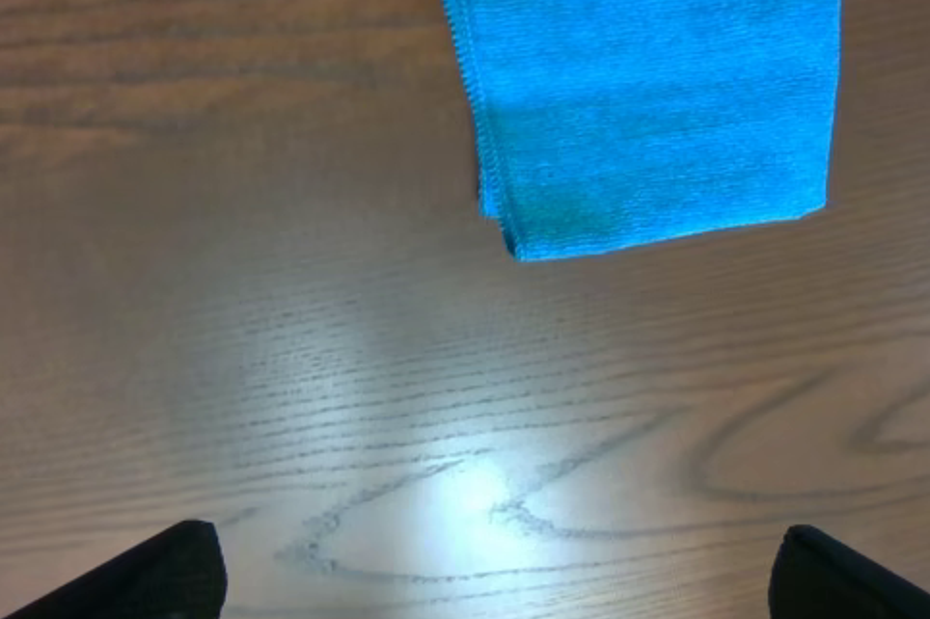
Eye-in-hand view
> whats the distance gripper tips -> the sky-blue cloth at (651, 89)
approximately 21.4 cm
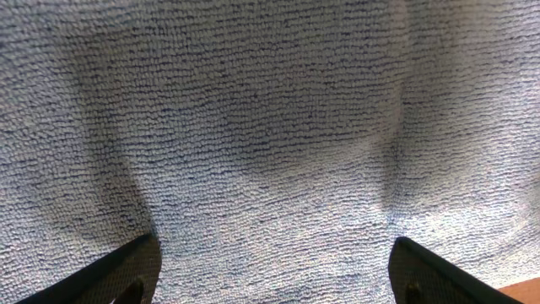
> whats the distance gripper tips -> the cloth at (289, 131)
approximately 4.2 cm
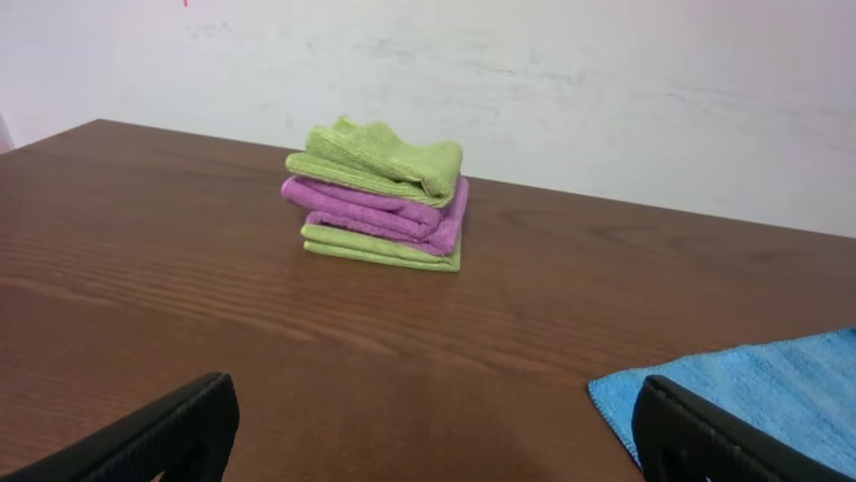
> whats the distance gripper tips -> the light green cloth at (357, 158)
approximately 32.0 cm
